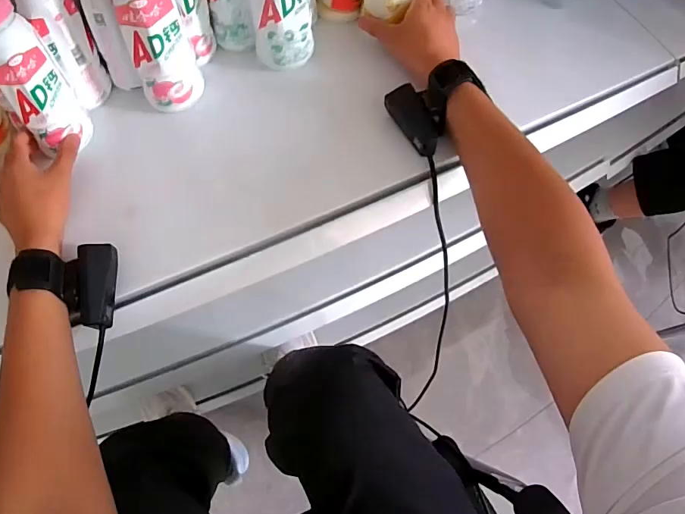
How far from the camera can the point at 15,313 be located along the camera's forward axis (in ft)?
0.966

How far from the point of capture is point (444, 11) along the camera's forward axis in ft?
1.533

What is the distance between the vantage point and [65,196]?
0.372 meters

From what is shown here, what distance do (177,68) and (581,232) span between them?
380mm

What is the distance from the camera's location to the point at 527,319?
304 millimetres

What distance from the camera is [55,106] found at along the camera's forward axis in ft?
1.209

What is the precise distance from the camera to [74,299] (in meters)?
0.333

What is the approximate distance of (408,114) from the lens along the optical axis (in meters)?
0.435

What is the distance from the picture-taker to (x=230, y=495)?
3.077ft

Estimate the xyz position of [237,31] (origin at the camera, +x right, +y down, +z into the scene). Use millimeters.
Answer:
(-112, -253, 470)

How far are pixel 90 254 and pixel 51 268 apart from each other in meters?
0.036

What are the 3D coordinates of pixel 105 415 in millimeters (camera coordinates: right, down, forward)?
(-338, 244, 597)

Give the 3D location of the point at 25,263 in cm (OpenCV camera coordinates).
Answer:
(-24.9, 1.0, 30.9)

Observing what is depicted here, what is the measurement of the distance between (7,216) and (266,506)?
85.0cm

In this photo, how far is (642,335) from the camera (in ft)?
0.778
